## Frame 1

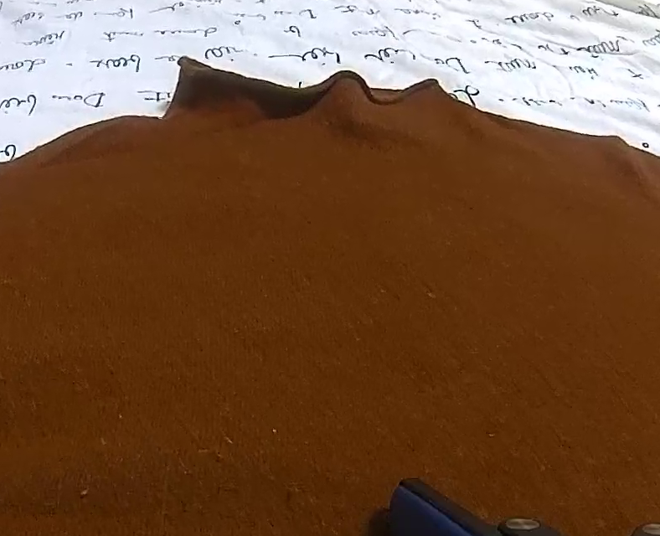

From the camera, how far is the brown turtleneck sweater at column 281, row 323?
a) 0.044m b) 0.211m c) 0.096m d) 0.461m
b)
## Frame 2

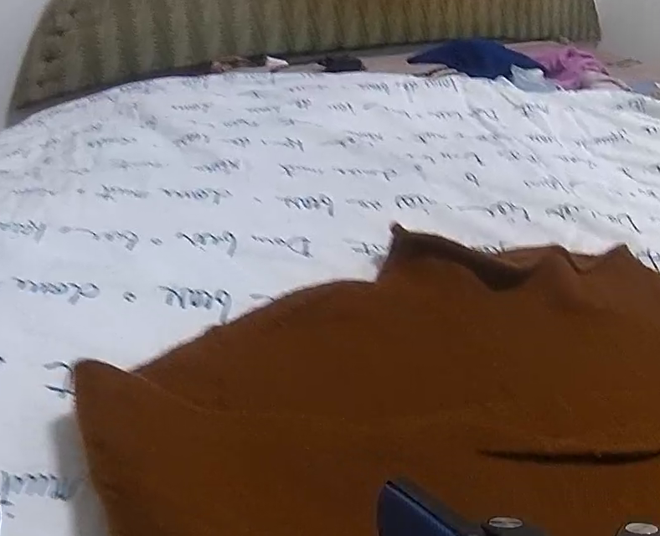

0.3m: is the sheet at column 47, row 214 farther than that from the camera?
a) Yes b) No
a)
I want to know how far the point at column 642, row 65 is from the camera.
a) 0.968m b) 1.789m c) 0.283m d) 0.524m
b)
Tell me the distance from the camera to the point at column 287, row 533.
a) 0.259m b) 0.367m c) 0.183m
c)
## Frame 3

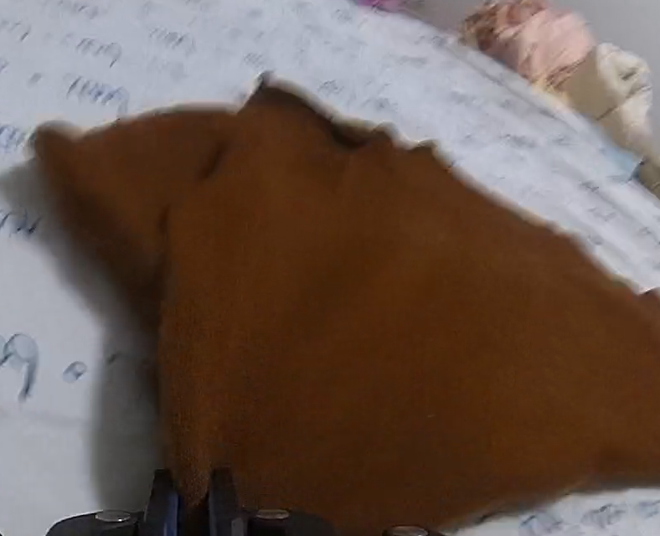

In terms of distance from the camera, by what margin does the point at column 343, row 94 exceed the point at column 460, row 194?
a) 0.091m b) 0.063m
a)
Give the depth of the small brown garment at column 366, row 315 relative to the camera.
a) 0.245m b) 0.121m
a)
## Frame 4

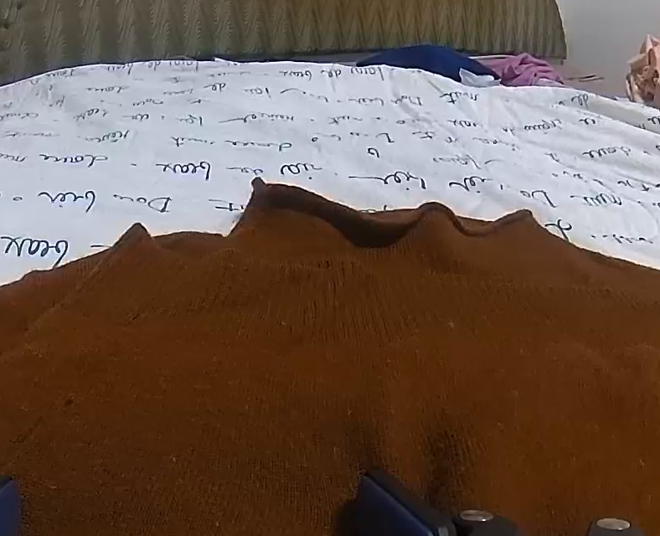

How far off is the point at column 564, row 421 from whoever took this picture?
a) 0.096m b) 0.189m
b)
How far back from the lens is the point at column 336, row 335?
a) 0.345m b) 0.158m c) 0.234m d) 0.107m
c)
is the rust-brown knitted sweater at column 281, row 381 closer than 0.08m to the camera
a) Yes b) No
b)
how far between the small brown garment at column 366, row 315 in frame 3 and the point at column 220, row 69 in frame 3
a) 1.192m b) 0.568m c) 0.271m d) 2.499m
c)
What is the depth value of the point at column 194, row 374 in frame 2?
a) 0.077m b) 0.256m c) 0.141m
b)
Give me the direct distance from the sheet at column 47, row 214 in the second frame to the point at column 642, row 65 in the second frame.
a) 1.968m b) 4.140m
a)
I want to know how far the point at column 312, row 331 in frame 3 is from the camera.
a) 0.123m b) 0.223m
b)
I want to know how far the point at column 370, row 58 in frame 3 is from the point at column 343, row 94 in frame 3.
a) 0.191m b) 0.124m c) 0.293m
a)
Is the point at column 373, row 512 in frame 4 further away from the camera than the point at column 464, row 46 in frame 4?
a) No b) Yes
a)
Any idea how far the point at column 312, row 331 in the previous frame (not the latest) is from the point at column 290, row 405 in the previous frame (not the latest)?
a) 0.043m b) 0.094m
a)
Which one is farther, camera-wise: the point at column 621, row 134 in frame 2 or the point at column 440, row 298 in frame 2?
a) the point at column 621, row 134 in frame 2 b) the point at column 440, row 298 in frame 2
a)
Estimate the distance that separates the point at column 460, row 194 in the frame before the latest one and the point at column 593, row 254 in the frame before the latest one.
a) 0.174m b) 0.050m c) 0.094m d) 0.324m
a)
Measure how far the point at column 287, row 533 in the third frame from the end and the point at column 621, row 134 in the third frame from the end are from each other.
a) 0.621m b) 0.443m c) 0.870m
a)
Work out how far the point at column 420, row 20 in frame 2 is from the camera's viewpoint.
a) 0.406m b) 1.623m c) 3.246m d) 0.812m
b)
